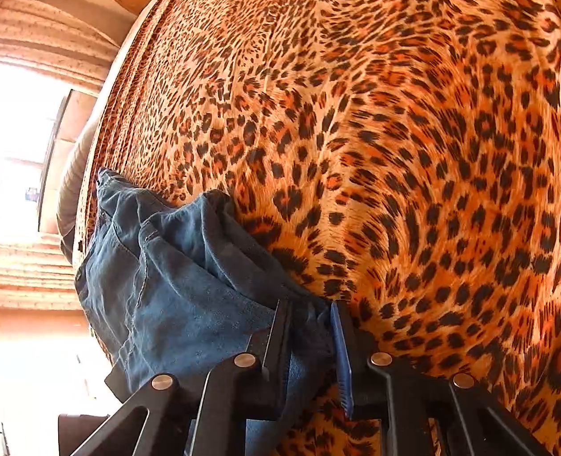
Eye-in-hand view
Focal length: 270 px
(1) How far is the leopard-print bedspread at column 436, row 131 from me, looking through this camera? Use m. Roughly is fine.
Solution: 0.11 meters.
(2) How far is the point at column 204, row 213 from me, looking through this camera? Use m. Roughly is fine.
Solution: 0.18 meters.
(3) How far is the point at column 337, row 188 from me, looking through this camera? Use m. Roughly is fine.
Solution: 0.15 meters.
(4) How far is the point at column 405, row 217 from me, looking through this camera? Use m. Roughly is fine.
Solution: 0.12 meters.
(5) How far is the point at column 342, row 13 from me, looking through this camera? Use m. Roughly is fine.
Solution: 0.16 meters.
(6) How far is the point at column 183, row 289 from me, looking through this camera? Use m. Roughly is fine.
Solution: 0.18 meters.
